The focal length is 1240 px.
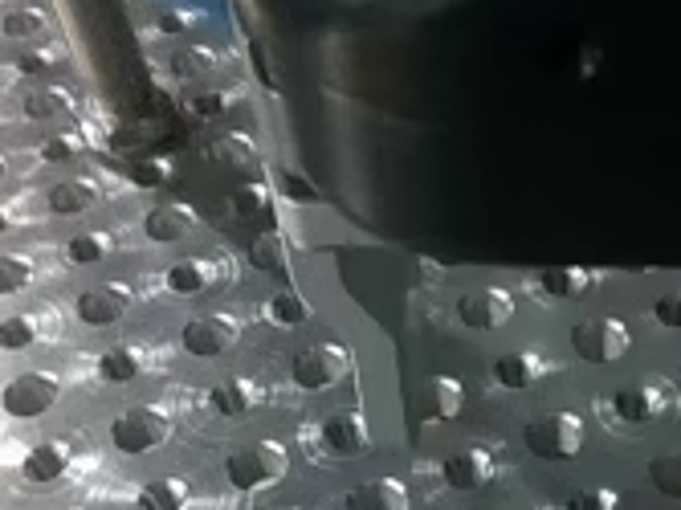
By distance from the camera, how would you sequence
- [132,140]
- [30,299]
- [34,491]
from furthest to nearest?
[132,140] > [30,299] > [34,491]

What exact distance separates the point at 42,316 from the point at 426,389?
0.067 metres

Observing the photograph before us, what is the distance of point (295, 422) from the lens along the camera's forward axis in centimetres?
19.4

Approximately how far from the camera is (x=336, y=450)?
188 mm

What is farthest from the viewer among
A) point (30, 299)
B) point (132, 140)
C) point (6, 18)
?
point (6, 18)

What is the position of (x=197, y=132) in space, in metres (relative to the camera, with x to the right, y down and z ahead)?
(-0.026, -0.023, 0.244)

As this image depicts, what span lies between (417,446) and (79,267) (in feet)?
0.238

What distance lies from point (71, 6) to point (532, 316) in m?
0.093

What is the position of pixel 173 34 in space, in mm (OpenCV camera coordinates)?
(-33, -44, 266)

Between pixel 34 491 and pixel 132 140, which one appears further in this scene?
pixel 132 140

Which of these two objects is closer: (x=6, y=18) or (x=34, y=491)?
(x=34, y=491)

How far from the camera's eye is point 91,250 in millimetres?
229

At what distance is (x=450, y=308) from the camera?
204 mm

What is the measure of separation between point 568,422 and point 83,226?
9.6cm

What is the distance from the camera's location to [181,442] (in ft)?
0.639

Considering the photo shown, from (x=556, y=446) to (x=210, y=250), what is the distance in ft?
0.240

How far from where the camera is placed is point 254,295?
0.213 m

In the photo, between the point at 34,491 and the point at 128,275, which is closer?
the point at 34,491

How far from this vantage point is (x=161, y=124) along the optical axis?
0.791ft

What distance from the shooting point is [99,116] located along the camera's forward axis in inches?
9.45

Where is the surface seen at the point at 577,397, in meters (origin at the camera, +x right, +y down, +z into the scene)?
(0.036, 0.022, 0.187)

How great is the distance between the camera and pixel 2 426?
203 mm

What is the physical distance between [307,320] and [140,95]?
0.058 metres
